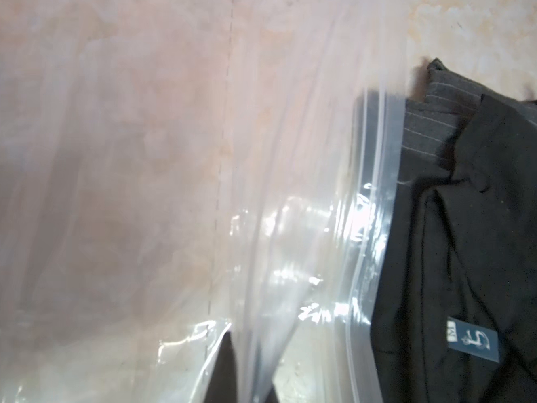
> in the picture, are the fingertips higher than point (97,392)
yes
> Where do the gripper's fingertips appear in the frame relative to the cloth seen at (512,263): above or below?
below
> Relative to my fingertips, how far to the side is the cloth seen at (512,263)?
right 0.19 meters
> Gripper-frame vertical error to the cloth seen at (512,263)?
down 0.04 meters
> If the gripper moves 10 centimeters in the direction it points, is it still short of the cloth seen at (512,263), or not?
no
